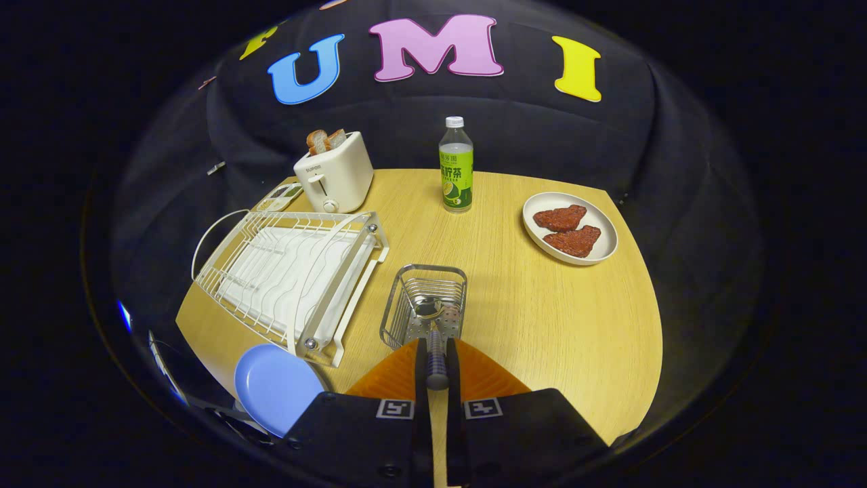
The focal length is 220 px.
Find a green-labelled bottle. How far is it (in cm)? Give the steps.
Location: (455, 166)
Edges: (439, 164), (473, 164)
Apparent span = 473 - 439 = 34 px
Physical span: about 5.8 cm
Depth = focal length * physical span / apparent span = 220 * 5.8 / 34 = 37.5 cm
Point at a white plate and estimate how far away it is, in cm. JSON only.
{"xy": [596, 254], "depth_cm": 32.4}
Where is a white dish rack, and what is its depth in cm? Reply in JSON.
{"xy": [291, 277], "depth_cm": 33.4}
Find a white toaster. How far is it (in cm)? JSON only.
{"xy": [334, 175], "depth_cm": 37.7}
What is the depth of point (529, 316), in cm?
27.4
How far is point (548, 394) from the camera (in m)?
0.063
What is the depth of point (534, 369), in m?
0.220
